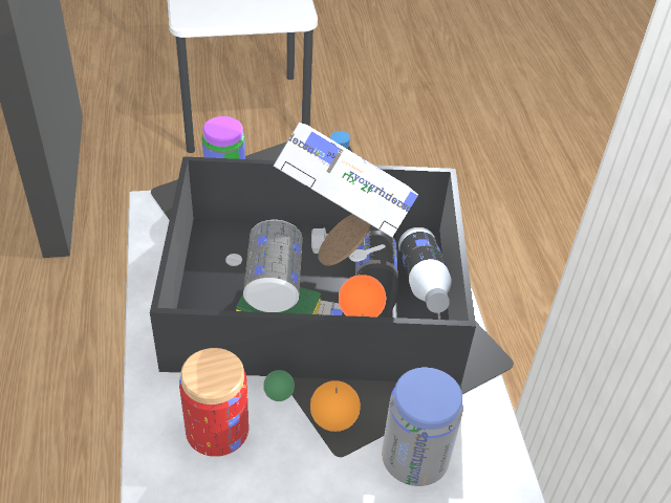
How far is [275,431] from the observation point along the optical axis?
109.2cm

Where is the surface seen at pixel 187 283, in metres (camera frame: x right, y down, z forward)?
(-0.214, 0.046, 1.252)

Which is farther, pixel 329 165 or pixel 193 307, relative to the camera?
pixel 193 307

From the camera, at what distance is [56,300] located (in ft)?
7.78

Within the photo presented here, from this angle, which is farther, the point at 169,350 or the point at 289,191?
the point at 289,191

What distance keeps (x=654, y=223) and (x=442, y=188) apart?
0.34 metres

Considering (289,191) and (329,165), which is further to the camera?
(289,191)

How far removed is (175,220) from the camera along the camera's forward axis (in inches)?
46.26

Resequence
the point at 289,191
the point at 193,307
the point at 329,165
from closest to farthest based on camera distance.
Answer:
the point at 329,165 < the point at 193,307 < the point at 289,191

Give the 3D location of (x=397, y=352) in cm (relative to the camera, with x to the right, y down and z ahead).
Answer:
(7.9, 12.9, 110.8)

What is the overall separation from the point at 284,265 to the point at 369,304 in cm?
12.3

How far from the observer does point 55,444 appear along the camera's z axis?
2.06 metres

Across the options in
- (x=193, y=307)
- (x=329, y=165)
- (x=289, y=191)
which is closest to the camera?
(x=329, y=165)

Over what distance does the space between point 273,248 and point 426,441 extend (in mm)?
339

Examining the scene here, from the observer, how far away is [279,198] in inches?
51.75

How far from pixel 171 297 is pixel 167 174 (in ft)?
5.42

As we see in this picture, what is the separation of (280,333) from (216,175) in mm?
312

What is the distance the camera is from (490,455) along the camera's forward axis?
1083mm

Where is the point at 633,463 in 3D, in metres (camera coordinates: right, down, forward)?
(0.503, 0.358, 1.472)

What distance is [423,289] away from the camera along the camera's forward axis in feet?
3.80

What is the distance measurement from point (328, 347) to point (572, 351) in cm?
75.9

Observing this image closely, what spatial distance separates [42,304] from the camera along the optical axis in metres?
2.36

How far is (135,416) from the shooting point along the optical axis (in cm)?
109.7
